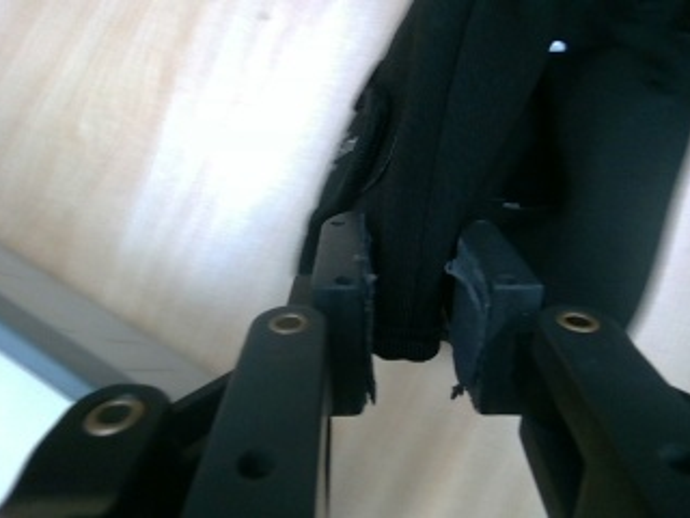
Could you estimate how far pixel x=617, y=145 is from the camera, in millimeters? 157 millimeters
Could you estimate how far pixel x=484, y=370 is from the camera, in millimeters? 83 millimeters
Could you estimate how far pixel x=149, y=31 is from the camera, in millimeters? 210 millimeters
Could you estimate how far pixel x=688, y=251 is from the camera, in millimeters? 164 millimeters
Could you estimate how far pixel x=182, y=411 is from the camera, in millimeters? 68 millimeters
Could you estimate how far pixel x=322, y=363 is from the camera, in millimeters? 68 millimeters
